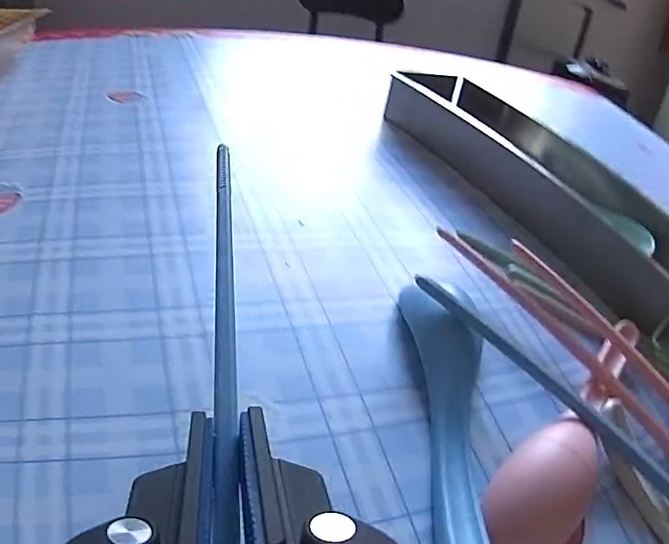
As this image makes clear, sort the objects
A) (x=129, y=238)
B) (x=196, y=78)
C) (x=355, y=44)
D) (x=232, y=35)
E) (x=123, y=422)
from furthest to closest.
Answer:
(x=355, y=44)
(x=232, y=35)
(x=196, y=78)
(x=129, y=238)
(x=123, y=422)

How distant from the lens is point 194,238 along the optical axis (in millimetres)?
241

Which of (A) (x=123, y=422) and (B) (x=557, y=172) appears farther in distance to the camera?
(B) (x=557, y=172)

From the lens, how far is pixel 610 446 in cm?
18.3

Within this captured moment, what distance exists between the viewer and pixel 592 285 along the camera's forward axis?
290mm

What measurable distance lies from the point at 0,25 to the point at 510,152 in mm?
419

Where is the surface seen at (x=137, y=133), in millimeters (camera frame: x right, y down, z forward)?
(-123, -91, 318)

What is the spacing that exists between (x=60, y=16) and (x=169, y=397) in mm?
1214

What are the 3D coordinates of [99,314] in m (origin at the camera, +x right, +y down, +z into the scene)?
(-0.090, 0.016, 0.190)

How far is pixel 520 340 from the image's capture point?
0.783ft

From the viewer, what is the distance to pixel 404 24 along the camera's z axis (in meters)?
1.39

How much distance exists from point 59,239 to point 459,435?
19.0 centimetres

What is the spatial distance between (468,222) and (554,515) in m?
0.20

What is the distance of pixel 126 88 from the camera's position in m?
0.38

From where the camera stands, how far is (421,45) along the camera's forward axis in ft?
4.75

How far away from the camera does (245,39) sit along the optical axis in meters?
0.55

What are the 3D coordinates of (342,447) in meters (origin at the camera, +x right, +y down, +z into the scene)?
(0.004, 0.058, 0.171)

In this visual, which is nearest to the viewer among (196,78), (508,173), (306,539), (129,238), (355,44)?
(306,539)

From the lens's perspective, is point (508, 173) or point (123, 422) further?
point (508, 173)

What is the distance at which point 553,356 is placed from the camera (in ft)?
0.77

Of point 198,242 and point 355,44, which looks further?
point 355,44

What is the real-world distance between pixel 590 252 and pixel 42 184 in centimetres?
31.0

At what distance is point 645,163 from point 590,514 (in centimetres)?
51.6
